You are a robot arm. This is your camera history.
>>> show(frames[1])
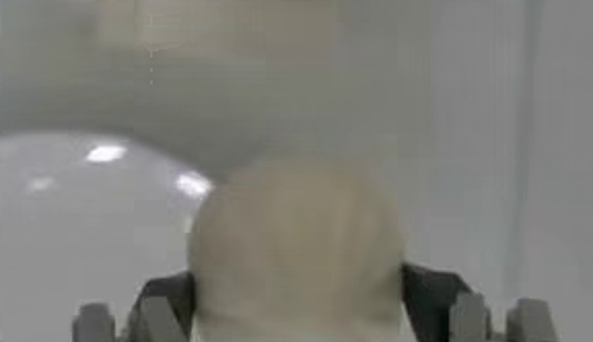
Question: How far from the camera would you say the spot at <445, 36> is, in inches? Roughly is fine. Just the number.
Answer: 20

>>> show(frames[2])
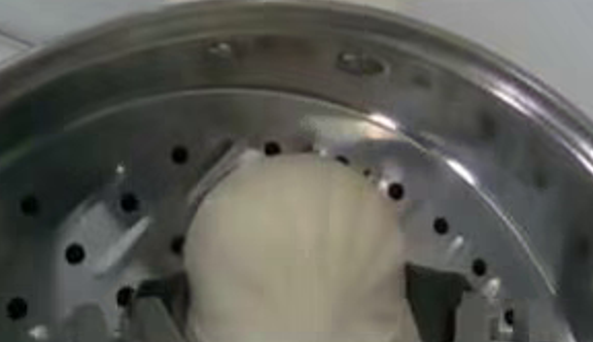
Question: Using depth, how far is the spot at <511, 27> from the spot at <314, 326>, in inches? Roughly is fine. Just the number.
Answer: 13

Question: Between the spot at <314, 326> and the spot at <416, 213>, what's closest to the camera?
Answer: spot at <314, 326>

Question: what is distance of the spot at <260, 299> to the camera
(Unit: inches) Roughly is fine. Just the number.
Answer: 9

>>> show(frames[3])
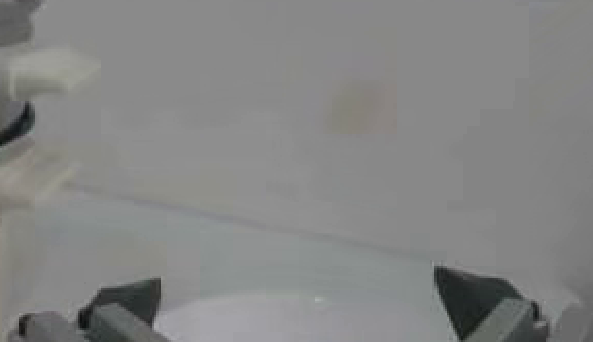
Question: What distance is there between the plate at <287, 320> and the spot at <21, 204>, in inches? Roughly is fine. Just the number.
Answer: 9

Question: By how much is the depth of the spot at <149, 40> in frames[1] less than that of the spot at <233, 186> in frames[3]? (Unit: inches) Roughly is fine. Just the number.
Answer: 19

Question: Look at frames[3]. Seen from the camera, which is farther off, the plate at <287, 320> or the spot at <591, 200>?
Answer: spot at <591, 200>

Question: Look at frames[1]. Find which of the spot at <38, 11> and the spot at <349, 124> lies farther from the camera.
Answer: spot at <349, 124>

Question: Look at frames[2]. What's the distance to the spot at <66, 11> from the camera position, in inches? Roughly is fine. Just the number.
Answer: 15

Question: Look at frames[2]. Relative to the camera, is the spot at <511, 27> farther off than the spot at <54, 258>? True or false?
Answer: True

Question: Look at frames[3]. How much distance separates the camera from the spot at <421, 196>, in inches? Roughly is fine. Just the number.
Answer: 28

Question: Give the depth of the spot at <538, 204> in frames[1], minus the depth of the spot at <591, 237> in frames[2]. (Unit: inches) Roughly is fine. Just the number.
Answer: 12

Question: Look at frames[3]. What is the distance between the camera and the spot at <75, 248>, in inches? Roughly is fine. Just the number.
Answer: 23

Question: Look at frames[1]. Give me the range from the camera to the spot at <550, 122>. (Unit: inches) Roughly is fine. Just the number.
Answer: 21

